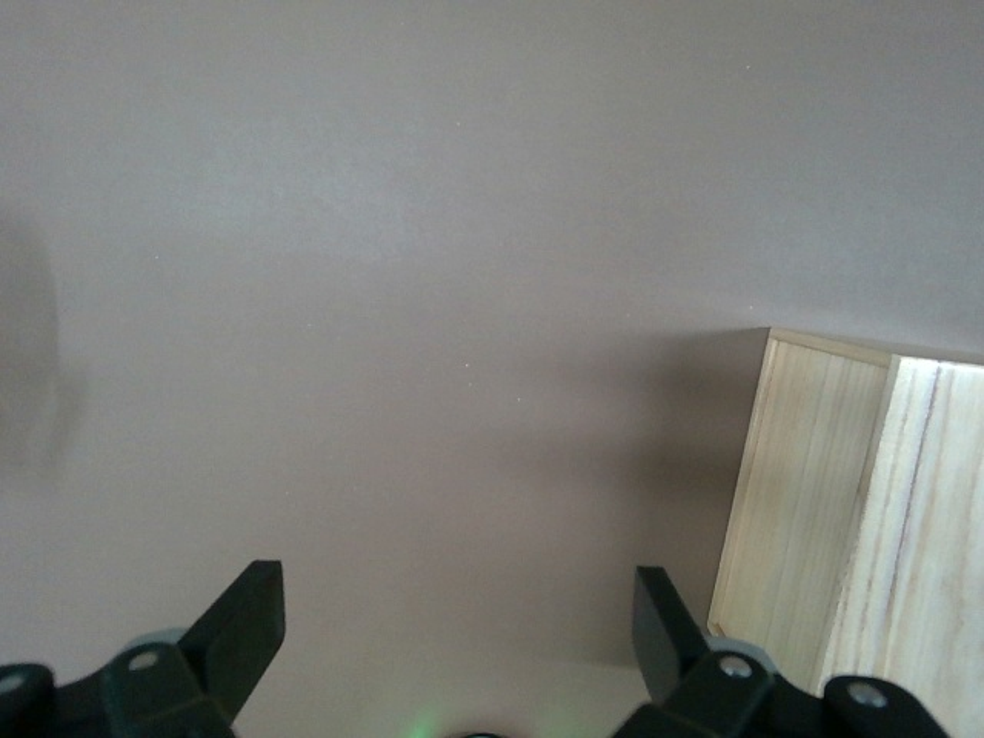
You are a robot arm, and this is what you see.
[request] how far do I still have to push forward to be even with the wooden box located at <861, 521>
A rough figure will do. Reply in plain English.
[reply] 0.26 meters.
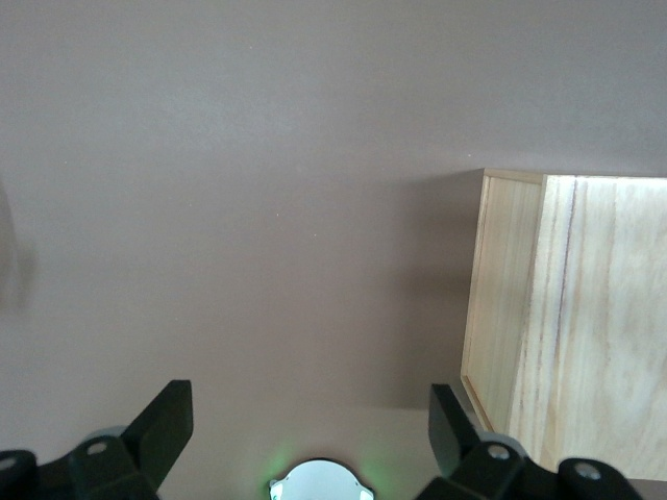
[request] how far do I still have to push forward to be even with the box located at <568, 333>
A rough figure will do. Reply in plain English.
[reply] 0.26 meters.
